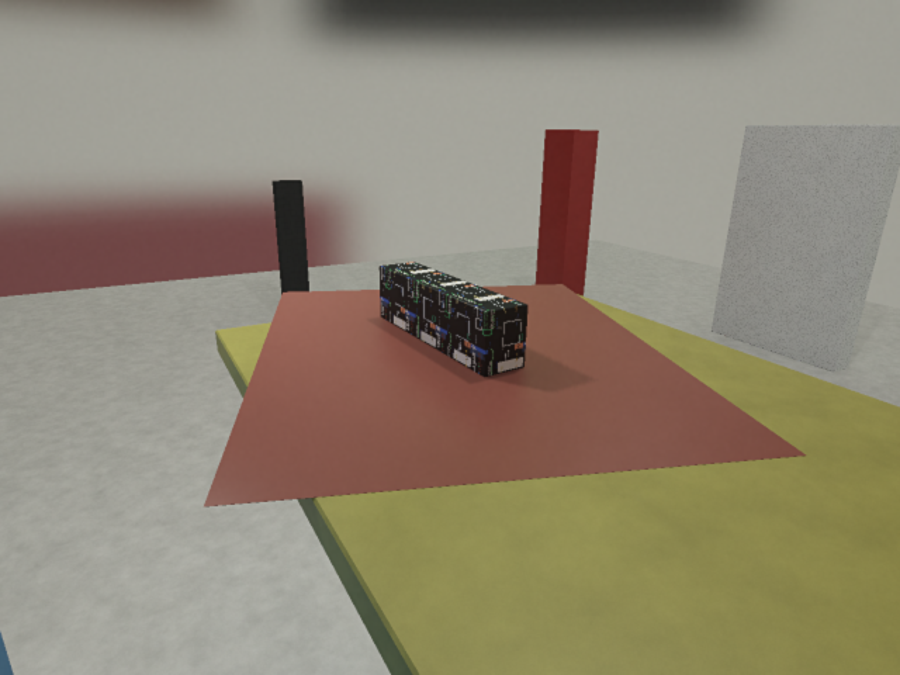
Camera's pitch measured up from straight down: 71 degrees
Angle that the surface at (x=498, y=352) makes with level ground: 90 degrees
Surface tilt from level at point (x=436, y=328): 90 degrees
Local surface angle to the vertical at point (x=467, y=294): 89 degrees
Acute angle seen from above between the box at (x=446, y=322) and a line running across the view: 58 degrees
